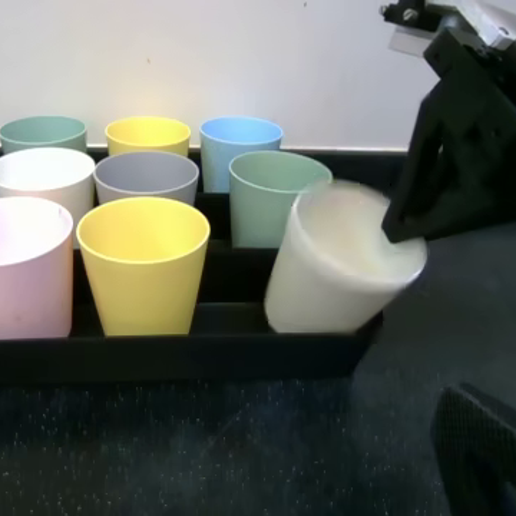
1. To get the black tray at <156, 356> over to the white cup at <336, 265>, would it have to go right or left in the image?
right
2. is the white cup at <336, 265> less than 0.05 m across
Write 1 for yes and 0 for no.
0
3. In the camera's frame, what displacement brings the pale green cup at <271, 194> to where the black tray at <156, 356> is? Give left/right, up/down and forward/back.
0.079 m to the left; 0.105 m down; 0.056 m back
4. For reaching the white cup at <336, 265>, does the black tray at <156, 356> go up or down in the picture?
up
